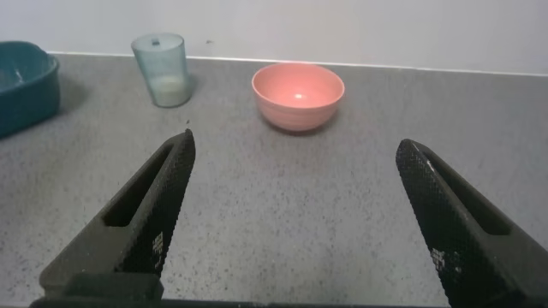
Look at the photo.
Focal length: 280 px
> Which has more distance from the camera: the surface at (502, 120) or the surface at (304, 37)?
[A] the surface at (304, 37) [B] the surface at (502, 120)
A
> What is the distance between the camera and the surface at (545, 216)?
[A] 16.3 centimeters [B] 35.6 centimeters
B
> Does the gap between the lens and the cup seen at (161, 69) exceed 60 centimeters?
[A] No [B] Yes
A
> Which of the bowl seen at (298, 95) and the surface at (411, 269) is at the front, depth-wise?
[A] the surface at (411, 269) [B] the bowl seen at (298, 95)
A
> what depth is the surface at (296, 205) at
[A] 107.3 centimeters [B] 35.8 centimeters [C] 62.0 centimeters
B
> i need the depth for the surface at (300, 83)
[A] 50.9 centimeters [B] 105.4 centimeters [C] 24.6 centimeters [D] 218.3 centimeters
A
